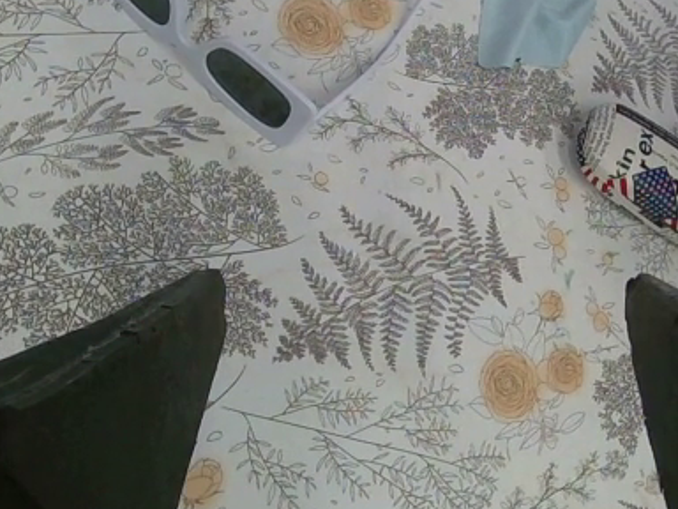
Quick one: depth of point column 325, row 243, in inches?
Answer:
About 14.7 inches.
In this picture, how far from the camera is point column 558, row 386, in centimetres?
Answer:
About 40.6 centimetres.
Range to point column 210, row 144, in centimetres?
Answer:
About 36.4 centimetres.
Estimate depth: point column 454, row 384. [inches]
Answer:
About 15.1 inches.
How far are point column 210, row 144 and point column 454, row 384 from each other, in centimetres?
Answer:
About 18.4 centimetres.
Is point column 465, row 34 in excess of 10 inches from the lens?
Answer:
Yes.
